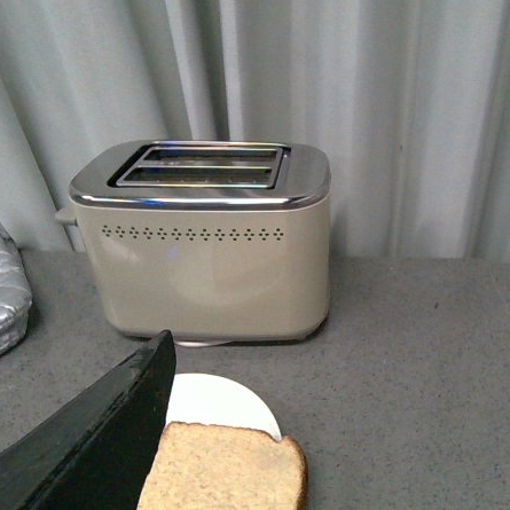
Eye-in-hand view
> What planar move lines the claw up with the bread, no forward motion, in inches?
Getting the TCP in line with the bread takes 3.7 inches to the left and 10.3 inches down.
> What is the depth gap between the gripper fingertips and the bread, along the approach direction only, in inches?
The forward distance from the fingertips along the gripper's pointing direction to the bread is 5.6 inches.
